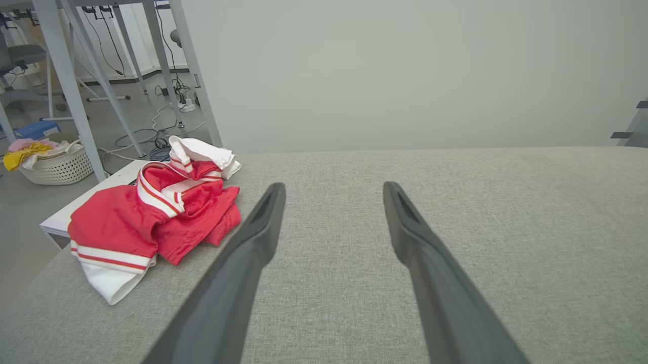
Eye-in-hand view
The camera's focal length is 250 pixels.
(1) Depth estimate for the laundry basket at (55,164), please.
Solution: 95.0 centimetres.
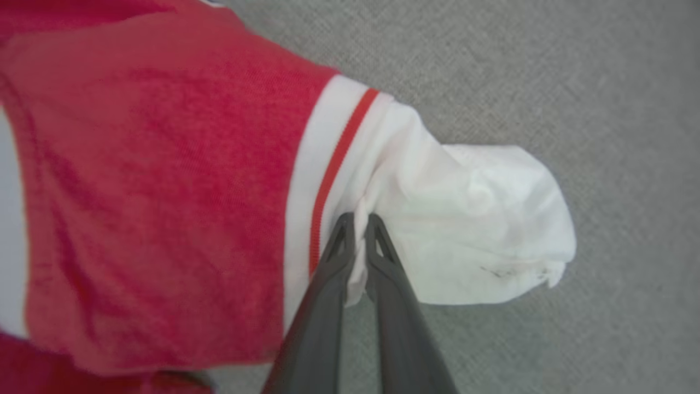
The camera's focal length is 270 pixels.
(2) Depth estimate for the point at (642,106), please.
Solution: 9.8 centimetres.
